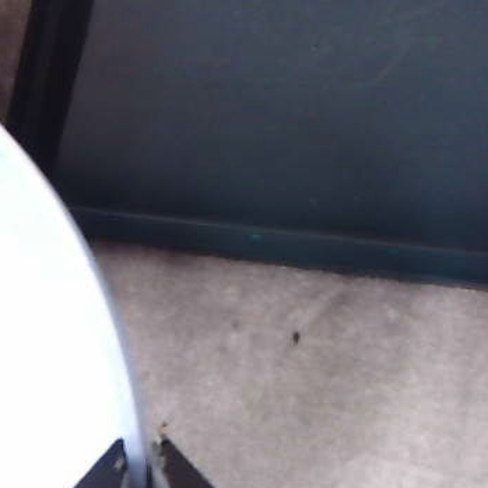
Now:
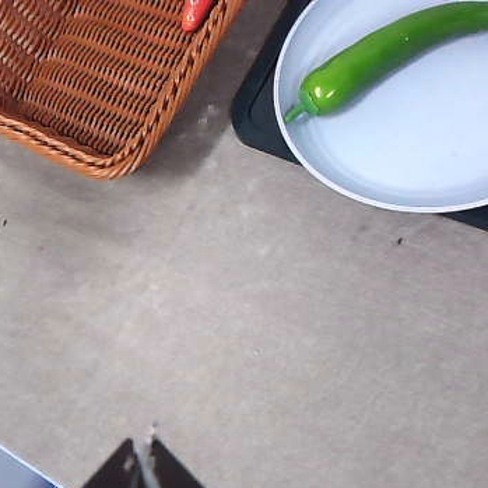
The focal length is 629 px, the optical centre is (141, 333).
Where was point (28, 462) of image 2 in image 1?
out of view
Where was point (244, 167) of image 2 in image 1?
hidden
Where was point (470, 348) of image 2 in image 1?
out of view
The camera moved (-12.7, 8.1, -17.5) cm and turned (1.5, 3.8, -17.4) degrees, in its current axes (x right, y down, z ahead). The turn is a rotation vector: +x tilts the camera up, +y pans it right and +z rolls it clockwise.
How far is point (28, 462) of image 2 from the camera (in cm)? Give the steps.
In image 1: out of view, so can't triangulate
Depth by eye: about 45.5 cm
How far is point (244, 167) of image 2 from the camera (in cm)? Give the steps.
In image 1: hidden, so can't triangulate
Depth by eye: about 45.5 cm
